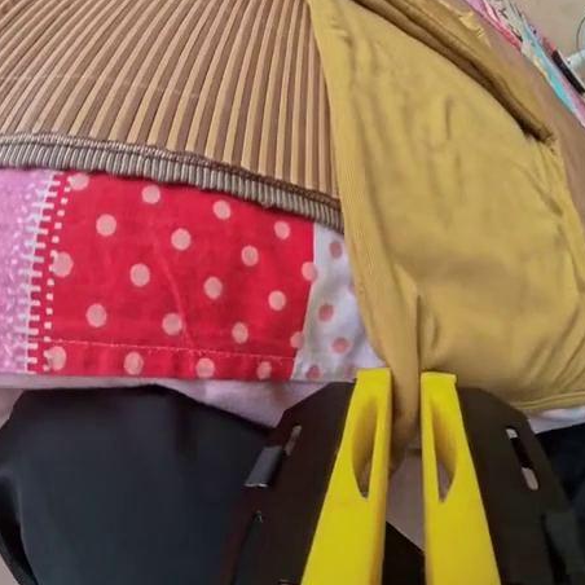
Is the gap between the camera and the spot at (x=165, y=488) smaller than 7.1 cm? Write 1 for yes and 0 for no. 0
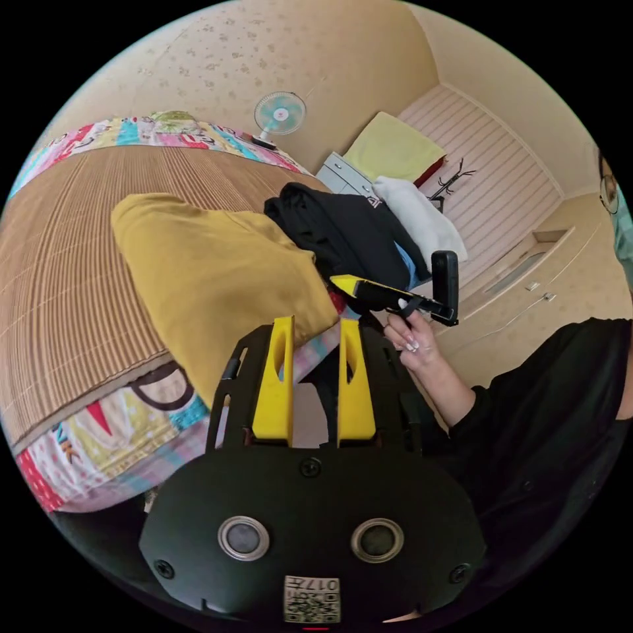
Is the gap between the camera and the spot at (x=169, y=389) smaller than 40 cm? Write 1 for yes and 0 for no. 1
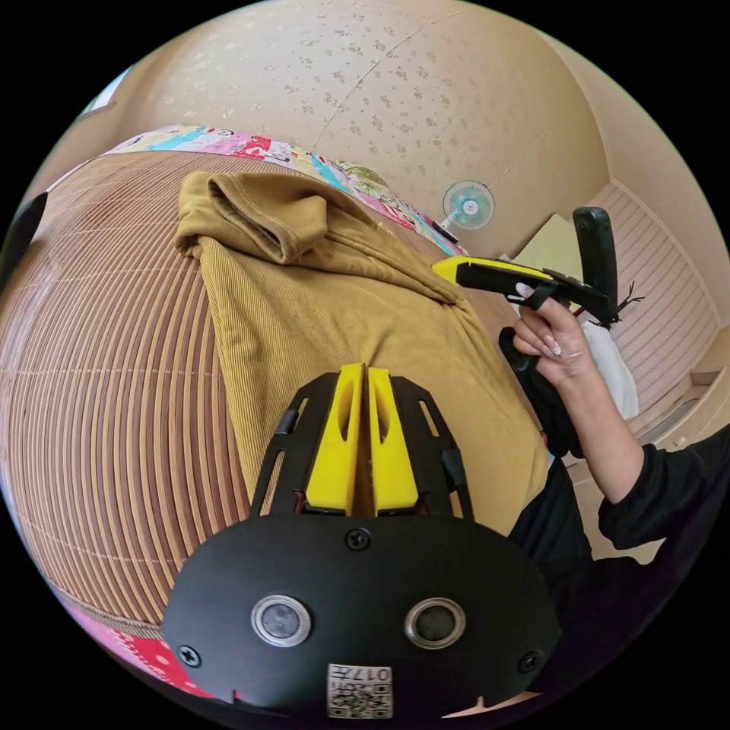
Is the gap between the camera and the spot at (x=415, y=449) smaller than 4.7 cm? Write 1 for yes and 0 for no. 0
